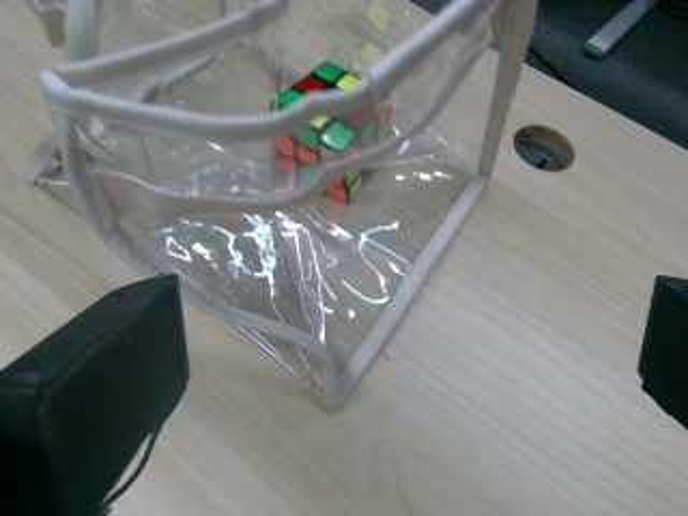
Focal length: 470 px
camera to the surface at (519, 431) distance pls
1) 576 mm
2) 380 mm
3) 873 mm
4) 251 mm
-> 4) 251 mm
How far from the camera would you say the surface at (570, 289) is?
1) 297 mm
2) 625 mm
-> 1) 297 mm
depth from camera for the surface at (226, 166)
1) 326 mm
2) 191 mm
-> 1) 326 mm
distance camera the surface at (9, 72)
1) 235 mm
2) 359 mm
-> 2) 359 mm
